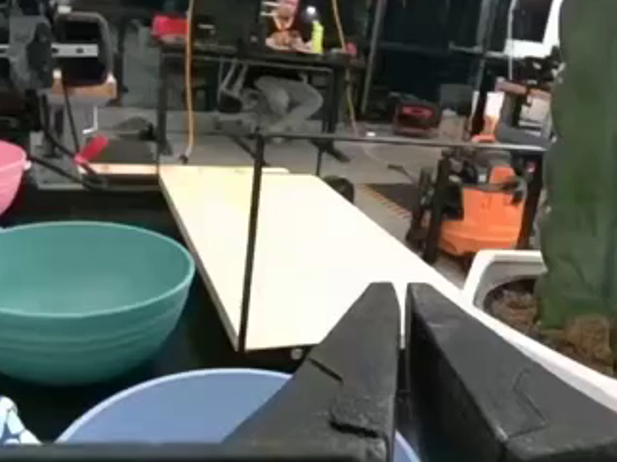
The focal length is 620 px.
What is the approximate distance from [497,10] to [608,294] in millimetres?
5025

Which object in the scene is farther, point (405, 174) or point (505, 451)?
point (405, 174)

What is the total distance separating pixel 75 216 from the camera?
0.69 m

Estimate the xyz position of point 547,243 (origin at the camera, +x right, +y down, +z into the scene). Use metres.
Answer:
(0.114, 0.006, 0.288)

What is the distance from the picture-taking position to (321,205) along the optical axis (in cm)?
67.4

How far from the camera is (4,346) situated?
1.192 ft

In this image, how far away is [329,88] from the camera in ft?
14.82

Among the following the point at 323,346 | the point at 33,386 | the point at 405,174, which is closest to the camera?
the point at 323,346

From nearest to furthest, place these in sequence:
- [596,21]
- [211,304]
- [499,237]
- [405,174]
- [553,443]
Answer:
[553,443] < [596,21] < [211,304] < [499,237] < [405,174]

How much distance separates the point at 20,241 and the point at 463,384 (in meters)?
0.44

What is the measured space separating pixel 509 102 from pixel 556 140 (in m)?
3.53

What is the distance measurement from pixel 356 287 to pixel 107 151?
1.593 ft

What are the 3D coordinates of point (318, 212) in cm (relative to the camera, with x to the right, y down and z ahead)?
(1.2, -1.9, 64.9)

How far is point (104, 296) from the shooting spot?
18.61 inches

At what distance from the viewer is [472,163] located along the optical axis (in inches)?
106.45

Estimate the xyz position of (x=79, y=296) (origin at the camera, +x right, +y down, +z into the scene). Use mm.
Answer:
(-167, 48, 470)

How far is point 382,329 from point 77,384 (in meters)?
0.36

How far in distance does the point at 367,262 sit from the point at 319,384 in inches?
18.29

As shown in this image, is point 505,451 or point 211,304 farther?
point 211,304

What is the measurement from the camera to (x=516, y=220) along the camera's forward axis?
2.76 metres

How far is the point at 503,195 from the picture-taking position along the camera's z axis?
2656 millimetres

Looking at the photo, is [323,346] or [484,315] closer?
[323,346]

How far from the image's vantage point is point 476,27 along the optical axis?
4.80 metres
